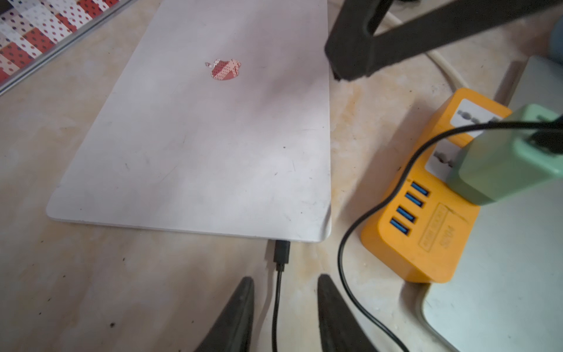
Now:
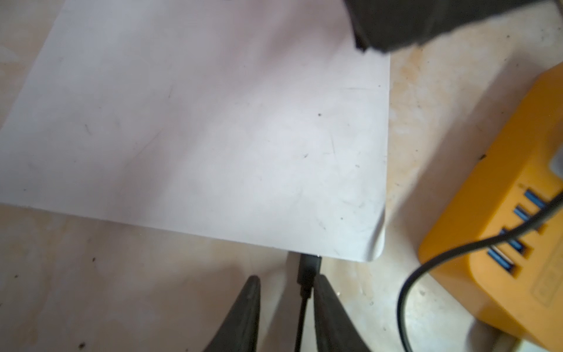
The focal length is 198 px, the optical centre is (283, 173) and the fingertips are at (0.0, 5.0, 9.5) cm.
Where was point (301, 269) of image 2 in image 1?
[276, 251]
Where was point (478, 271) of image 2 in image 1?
[384, 233]
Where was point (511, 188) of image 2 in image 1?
[404, 182]
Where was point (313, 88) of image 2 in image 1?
[280, 131]
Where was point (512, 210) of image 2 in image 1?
[404, 195]
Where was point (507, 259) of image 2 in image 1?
[404, 226]
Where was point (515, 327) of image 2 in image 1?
[417, 272]
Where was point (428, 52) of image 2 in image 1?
[359, 104]
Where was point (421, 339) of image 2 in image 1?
[366, 298]
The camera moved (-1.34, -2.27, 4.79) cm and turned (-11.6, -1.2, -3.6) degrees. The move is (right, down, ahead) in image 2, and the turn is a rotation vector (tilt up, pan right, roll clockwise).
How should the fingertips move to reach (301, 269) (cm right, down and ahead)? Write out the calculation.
Match in image 1: (276, 251)
Lens distortion: small
With the camera's turn undone = (276, 251) rotated by (11.6, 1.2, 3.6) degrees = (277, 207)
Disparity in y = 207 - 269 = -62 px
Pixels from centre = 207 - 173 = 34 px
Depth = (focal length * move down - pixels from centre * move ahead) / disparity = (198 * (-2.27) - 34 * 4.79) / (-62) = (-449.46 - 162.86) / (-62) = -612.32 / (-62) = 9.9 cm
Right of the camera ~ 0.9 cm
Down from the camera ~ 4.5 cm
Offset = (right, down, depth) - fingertips = (0.9, 4.5, 9.9) - (0.0, 5.0, 9.5) = (0.9, -0.5, 0.4) cm
If I closed now, would that point be between the fingertips? maybe
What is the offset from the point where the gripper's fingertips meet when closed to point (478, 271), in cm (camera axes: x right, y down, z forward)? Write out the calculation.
Match in image 1: (384, 233)
Lens distortion: small
With the camera's turn undone = (384, 233) rotated by (11.6, 1.2, 3.6) degrees = (382, 198)
Disparity in x = 382 - 478 = -96 px
Pixels from centre = 382 - 283 = 99 px
Depth = (focal length * move right - pixels from centre * move ahead) / disparity = (198 * (-1.34) - 99 * 4.79) / (-96) = (-265.32 - 474.21) / (-96) = -739.53 / (-96) = 7.7 cm
Right of the camera ~ 7.6 cm
Down from the camera ~ 3.6 cm
Offset = (right, down, depth) - fingertips = (7.6, 3.6, 7.7) - (0.0, 5.0, 9.5) = (7.6, -1.4, -1.8) cm
If I closed now, would that point be between the fingertips? no
